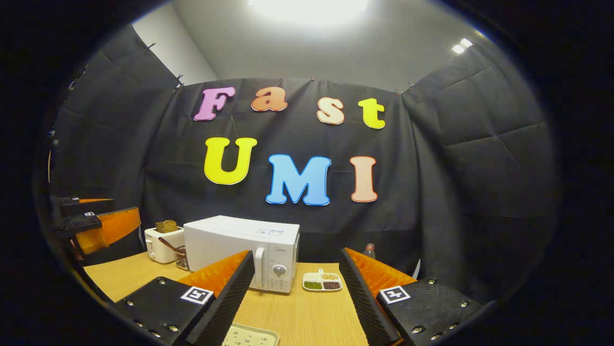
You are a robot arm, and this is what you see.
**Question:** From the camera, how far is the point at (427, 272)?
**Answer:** ~577 mm

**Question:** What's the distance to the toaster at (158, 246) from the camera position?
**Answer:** ~433 mm

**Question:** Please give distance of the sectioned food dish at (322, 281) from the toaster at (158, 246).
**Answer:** ~673 mm

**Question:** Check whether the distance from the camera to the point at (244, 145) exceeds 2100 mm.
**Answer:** no

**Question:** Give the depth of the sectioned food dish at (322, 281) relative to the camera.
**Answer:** ~522 mm

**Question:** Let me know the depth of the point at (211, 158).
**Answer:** ~920 mm

